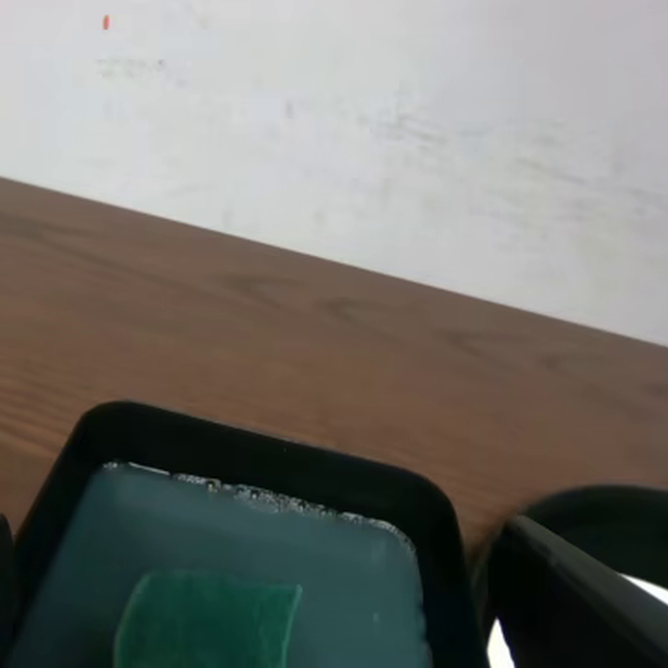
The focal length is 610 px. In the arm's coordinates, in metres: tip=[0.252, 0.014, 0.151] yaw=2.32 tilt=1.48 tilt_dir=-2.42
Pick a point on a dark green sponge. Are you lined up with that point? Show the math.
Dark green sponge: at (206, 620)
Spot straight below the gripper: below the picture
Gap right in the picture ≈ 0.014 m
Gap up in the picture ≈ 0.077 m
Picture right, in the arm's axes = (cos(yaw), sin(yaw)) = (cos(2.32), sin(2.32)) = (-0.681, 0.732)
Picture up, in the arm's axes = (-sin(yaw), cos(yaw)) = (-0.732, -0.681)
Move = gap right · picture right + gap up · picture up = 0.014 · (-0.681, 0.732) + 0.077 · (-0.732, -0.681) = (-0.066, -0.042) m
New position = tip + move = (0.252, 0.014) + (-0.066, -0.042) = (0.186, -0.028) m
Distance to move = √((-0.066)² + (-0.042)²) = 0.078 m
Lined up (within 0.02 m)? 0.078 ≥ 0.02, so no
